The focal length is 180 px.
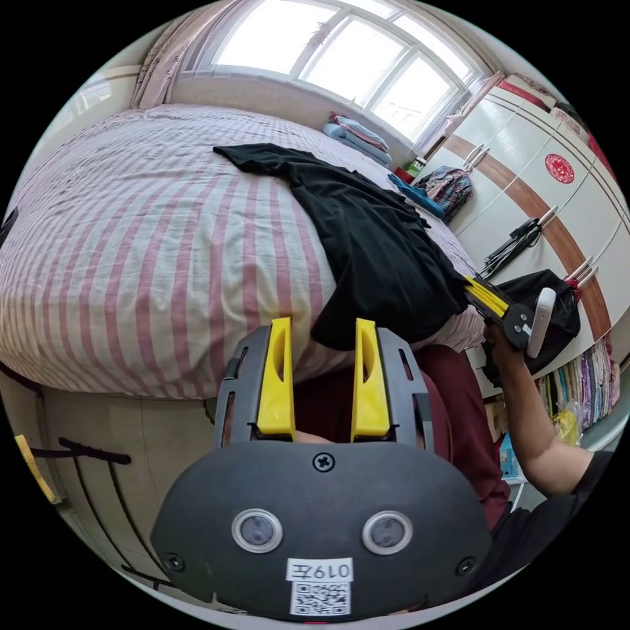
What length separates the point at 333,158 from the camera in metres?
0.703

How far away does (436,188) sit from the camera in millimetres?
1444

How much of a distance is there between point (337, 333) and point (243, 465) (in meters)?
0.201

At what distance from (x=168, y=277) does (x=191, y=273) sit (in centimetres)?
2.7

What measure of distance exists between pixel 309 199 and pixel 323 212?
4.8 centimetres

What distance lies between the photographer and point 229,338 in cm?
18.8

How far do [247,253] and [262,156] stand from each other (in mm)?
406

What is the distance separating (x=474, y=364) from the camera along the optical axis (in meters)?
1.456

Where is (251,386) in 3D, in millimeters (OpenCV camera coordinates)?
(-29, 29, 76)

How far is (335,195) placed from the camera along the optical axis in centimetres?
40.0

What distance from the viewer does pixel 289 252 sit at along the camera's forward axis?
9.24 inches

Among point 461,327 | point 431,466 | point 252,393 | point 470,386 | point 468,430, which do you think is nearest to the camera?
point 431,466

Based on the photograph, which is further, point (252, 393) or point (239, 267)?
point (239, 267)

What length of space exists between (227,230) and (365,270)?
7.91 inches

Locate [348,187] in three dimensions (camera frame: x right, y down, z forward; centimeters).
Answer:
(8.9, -38.3, 45.3)

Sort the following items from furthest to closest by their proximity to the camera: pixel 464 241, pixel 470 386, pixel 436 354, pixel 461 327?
pixel 464 241, pixel 461 327, pixel 436 354, pixel 470 386

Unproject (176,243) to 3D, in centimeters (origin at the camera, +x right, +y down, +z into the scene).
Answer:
(-17.2, -9.3, 17.4)

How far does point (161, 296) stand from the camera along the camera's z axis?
0.150m

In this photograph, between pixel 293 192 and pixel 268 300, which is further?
pixel 293 192

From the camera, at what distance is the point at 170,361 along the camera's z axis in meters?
0.164

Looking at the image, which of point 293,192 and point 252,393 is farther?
point 293,192

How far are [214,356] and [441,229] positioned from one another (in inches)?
48.73

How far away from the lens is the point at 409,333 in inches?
12.41
